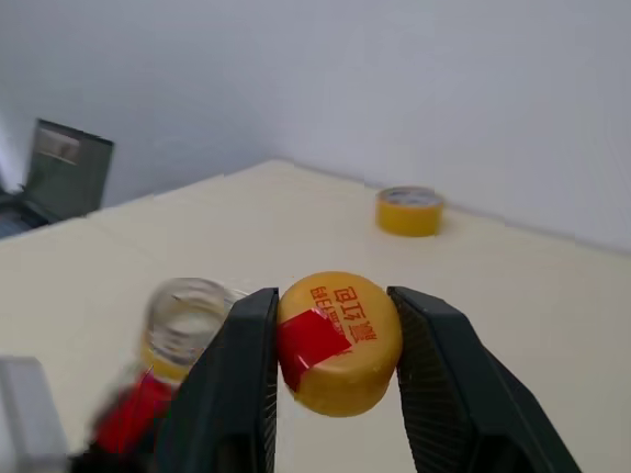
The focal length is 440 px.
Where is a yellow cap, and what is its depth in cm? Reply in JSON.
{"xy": [338, 340], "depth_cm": 8.3}
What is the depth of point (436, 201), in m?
0.596
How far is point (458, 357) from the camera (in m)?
0.069
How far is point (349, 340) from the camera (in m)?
0.083
